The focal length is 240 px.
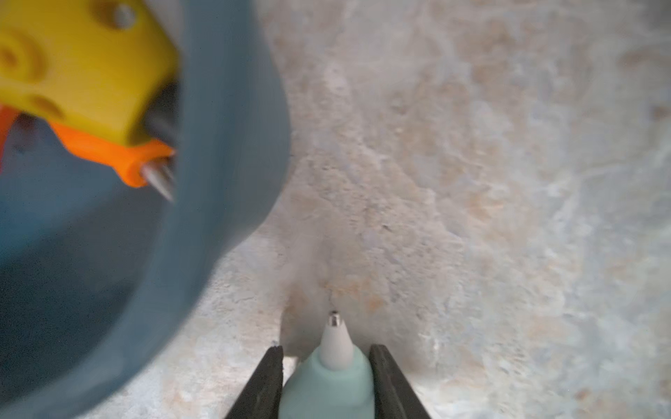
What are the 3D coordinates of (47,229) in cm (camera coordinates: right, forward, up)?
(-11.9, 10.1, -0.3)

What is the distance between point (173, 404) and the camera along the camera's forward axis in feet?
0.374

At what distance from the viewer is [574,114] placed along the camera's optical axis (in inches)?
3.00

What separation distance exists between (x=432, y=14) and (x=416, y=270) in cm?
8.1

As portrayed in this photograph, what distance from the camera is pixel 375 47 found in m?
0.079

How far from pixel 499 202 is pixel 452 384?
0.070 m

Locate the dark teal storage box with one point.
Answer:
[225, 109]

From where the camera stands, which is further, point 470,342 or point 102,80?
point 470,342

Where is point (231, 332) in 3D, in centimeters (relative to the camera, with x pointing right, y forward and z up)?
(-4.1, 10.3, -4.5)

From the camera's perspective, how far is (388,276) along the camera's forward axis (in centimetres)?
9.2

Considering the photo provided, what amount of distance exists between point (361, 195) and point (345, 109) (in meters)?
0.029

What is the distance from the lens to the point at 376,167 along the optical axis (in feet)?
0.281

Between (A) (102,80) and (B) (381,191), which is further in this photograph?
(B) (381,191)

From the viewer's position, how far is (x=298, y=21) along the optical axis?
0.081 metres

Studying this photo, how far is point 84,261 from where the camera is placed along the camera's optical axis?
4.02 inches

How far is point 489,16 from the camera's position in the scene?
0.244ft

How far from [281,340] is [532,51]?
0.131 metres

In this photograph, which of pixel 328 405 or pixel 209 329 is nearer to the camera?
pixel 328 405
